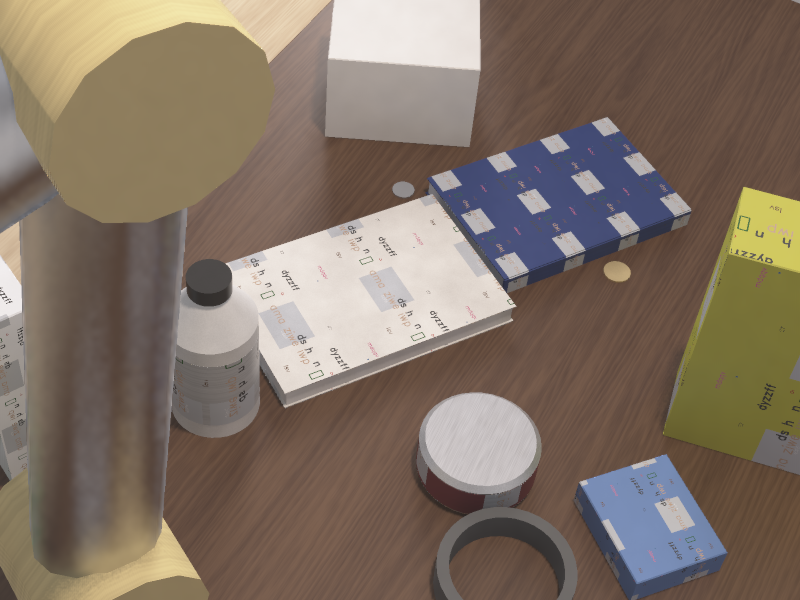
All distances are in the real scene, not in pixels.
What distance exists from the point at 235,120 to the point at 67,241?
3.56 inches

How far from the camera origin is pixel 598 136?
1.192 meters

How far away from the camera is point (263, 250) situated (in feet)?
3.621

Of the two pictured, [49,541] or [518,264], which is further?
[518,264]

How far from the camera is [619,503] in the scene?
3.091 feet

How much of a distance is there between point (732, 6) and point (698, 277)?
367mm

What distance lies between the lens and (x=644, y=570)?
2.984ft

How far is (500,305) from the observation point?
1059 millimetres

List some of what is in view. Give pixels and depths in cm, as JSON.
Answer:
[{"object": "book", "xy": [367, 298], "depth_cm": 105.5}, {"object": "bottle", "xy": [216, 354], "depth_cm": 91.3}]

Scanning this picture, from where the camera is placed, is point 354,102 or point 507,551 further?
point 354,102

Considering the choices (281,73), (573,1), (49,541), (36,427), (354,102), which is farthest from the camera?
(573,1)

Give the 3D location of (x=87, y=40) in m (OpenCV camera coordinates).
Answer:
(-0.107, -0.089, 0.476)

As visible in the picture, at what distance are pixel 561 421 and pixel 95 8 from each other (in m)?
0.608

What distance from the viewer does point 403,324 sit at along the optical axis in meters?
1.040

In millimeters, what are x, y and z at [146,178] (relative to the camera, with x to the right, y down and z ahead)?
(-95, -45, 520)

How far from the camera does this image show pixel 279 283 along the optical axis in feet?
3.473

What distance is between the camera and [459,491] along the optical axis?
3.067 feet

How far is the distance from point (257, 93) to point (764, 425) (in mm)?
567
